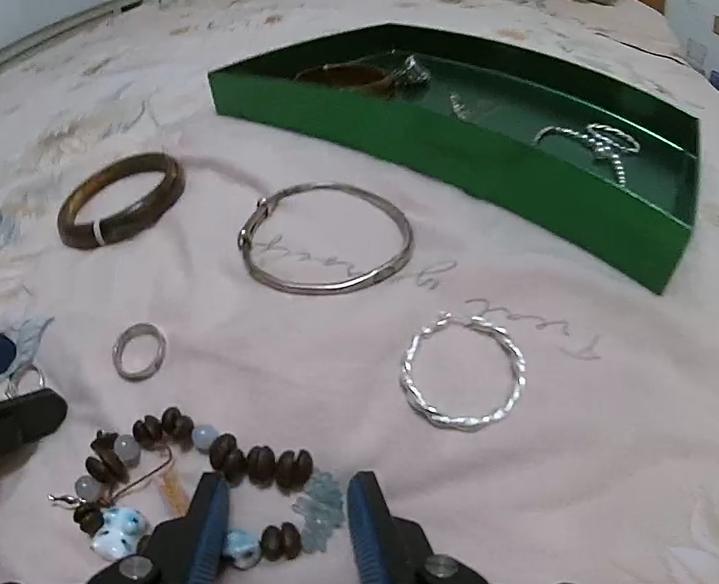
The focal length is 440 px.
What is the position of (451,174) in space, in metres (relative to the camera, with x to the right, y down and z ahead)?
(0.044, -0.056, 0.200)

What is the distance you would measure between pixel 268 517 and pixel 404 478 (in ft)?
0.119

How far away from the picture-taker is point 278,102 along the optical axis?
0.246m

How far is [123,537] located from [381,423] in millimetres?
77

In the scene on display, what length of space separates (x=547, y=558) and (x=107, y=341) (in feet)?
0.514

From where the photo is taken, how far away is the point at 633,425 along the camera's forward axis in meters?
0.111

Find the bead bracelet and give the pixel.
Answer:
[262,467]

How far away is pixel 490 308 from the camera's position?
147mm

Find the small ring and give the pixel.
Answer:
[26,379]

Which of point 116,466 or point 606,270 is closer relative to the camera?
point 116,466

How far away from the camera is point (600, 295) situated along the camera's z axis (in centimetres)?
15.1

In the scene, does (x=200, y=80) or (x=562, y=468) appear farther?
(x=200, y=80)

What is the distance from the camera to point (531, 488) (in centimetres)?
10.1

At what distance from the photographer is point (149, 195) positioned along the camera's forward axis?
193mm

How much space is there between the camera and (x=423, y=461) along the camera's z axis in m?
0.109

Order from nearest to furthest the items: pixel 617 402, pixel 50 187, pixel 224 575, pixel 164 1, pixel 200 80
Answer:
pixel 224 575
pixel 617 402
pixel 50 187
pixel 200 80
pixel 164 1

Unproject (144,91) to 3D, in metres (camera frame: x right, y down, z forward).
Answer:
(-0.194, -0.202, 0.355)

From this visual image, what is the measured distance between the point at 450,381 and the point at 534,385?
0.088 feet

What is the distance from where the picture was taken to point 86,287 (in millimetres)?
161
